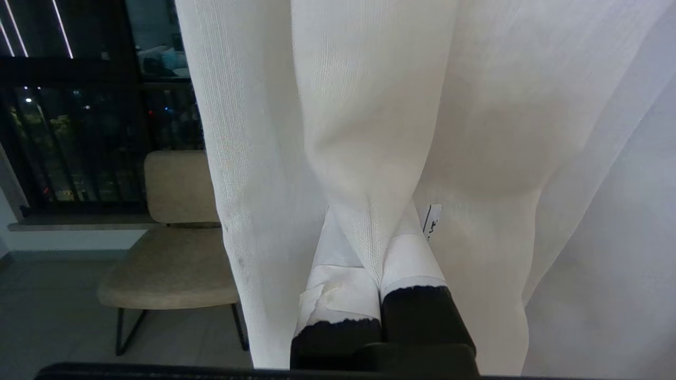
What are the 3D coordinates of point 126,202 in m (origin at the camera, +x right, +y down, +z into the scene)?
(-1.344, 0.044, 2.163)

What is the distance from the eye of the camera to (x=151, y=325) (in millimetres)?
1755

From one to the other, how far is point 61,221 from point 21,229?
219mm

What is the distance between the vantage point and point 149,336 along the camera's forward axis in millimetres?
1701

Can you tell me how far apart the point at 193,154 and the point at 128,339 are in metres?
0.973

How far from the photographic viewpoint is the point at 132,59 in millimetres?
1739

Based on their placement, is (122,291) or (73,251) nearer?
(122,291)

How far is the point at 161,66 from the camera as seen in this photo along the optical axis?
1.772 m

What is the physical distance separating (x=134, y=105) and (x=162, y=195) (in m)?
0.523

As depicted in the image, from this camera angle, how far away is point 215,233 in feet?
6.030

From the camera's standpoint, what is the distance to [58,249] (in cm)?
213.3

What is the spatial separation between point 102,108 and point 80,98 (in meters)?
0.113

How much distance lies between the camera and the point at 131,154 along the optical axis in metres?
2.000

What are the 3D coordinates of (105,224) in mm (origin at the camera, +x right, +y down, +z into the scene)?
(-1415, 174, 2069)

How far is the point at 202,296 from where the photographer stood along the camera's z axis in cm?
146.3

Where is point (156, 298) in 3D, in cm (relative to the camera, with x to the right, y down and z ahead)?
(-76.9, 43.7, 144.7)

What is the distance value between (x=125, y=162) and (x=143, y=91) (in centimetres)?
47.2

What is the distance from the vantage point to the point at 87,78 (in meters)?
1.763

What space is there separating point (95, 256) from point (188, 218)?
0.806m
